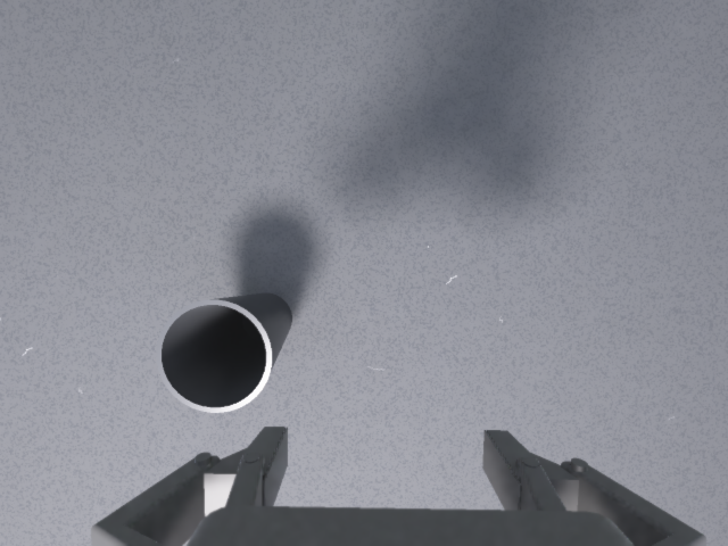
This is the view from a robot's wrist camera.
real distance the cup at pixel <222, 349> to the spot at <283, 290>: 7.3 centimetres
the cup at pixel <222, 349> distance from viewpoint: 26.5 centimetres
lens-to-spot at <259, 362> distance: 26.4 centimetres
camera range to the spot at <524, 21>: 29.8 centimetres
